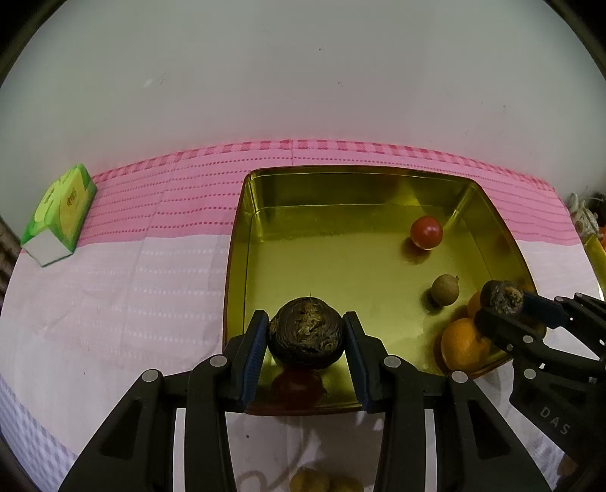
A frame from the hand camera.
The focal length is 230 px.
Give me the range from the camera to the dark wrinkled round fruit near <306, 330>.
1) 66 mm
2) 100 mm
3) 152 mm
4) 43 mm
2)
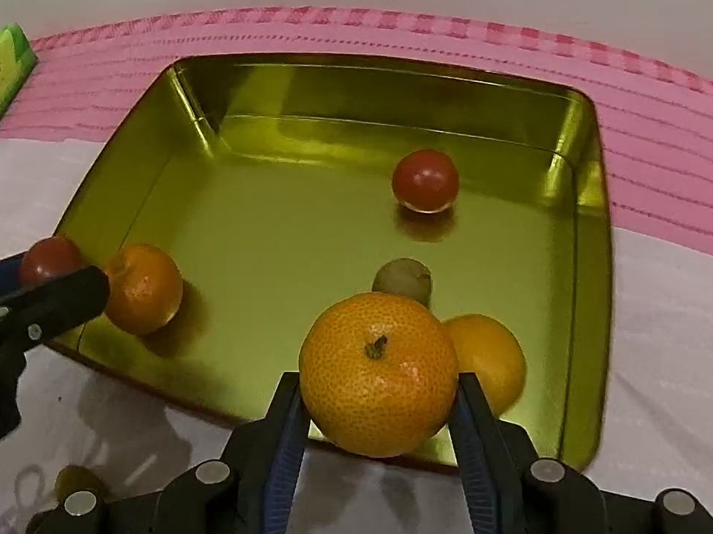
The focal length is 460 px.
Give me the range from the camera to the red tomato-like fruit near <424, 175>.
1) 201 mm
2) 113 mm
1)
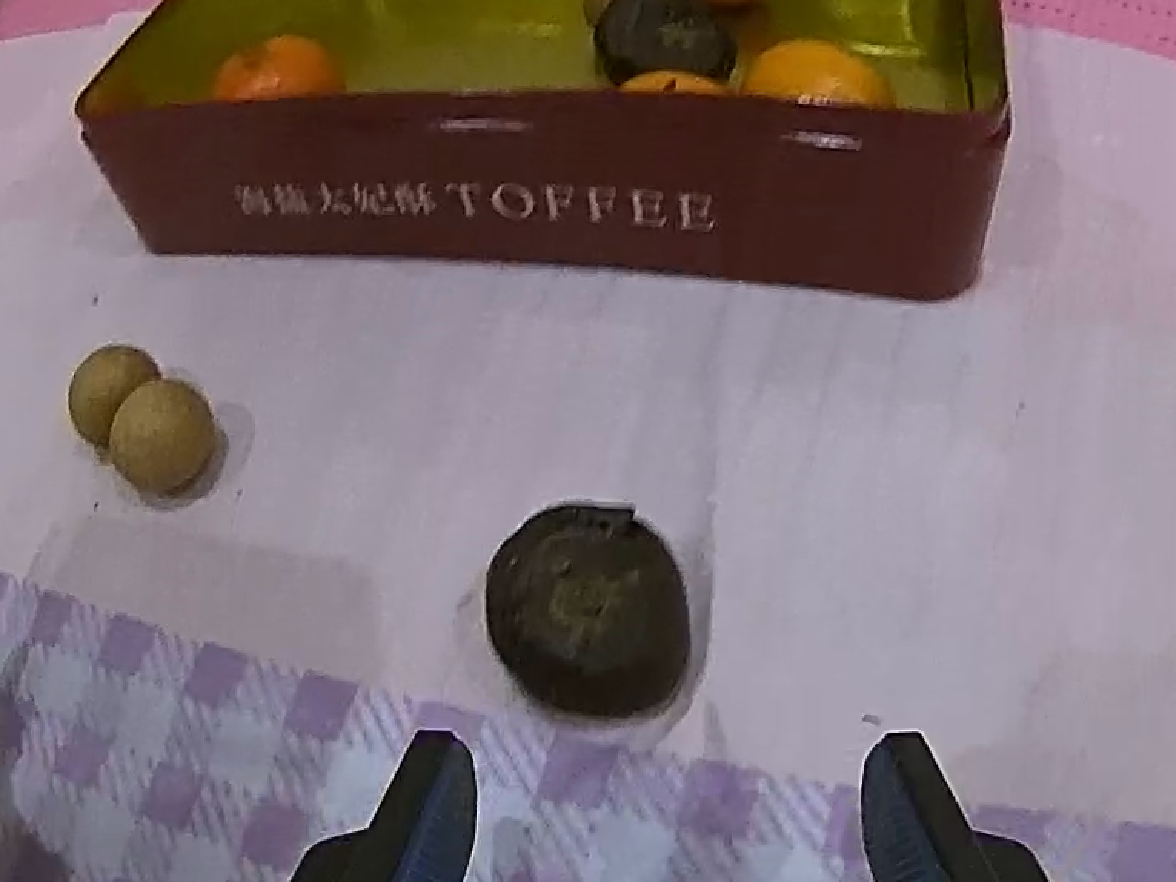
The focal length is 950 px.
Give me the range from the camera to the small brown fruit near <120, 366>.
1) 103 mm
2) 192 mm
2)
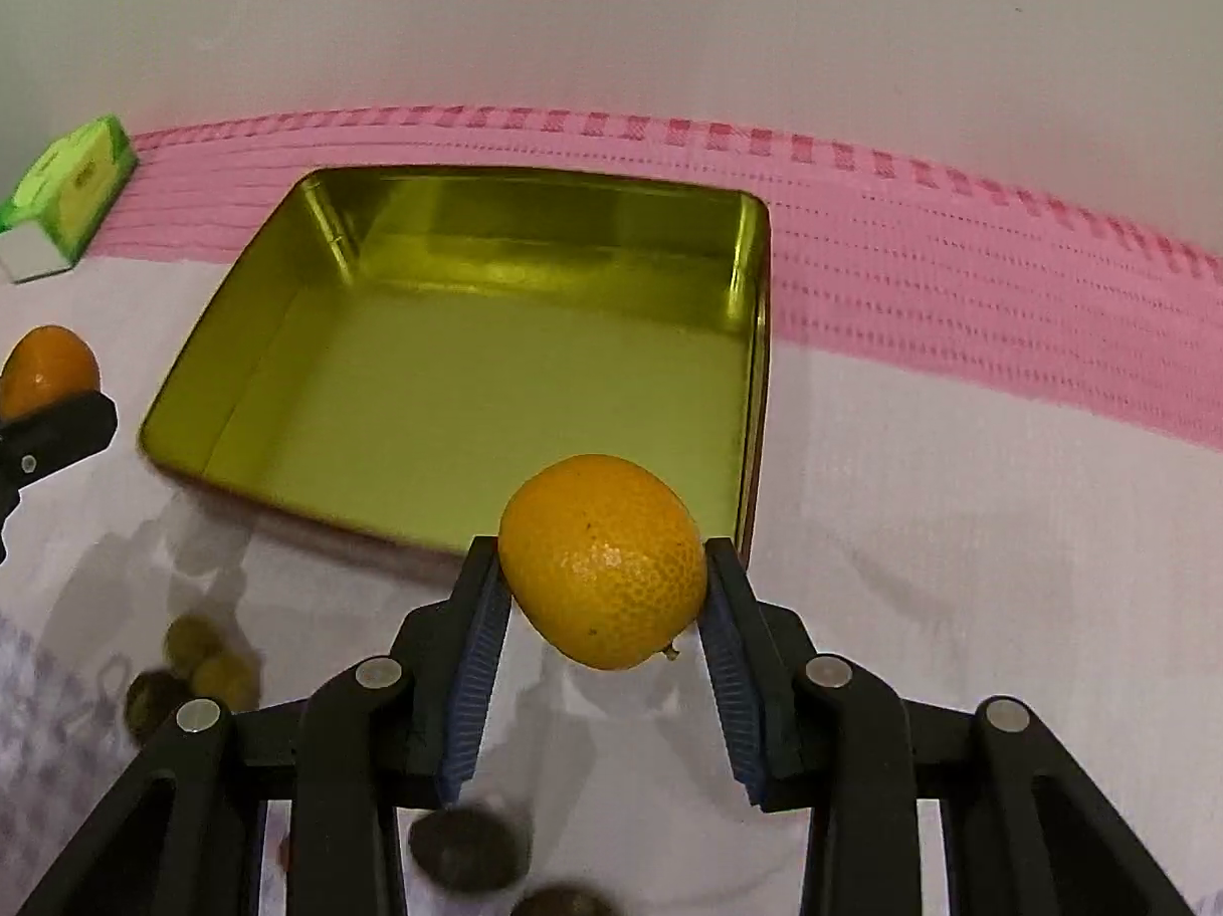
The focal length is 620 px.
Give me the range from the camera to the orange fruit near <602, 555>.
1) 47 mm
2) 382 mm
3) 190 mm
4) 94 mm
4)
